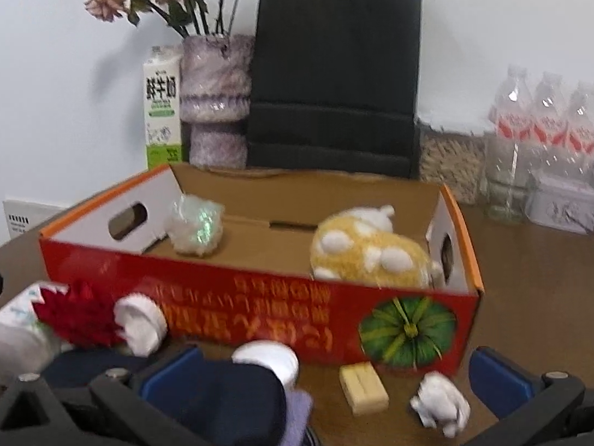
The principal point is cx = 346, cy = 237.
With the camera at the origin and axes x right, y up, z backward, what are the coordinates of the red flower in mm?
(-149, -35, -198)

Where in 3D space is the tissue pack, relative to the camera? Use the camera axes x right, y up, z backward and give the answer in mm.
(-209, -58, -193)

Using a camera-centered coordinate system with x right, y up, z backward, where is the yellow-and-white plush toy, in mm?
(25, -3, -318)

